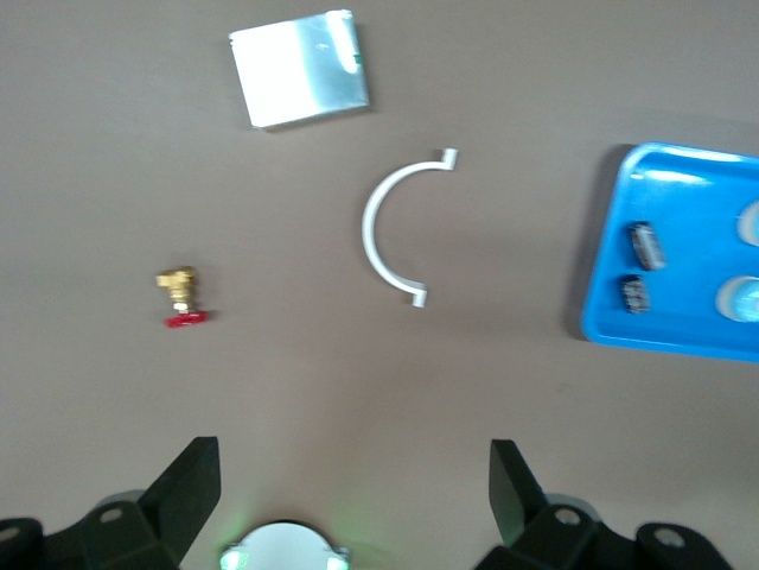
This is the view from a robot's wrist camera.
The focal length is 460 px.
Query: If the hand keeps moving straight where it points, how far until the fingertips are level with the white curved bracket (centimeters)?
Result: Around 43.1cm
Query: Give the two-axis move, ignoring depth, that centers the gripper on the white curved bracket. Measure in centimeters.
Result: Right by 5.1cm and up by 2.7cm
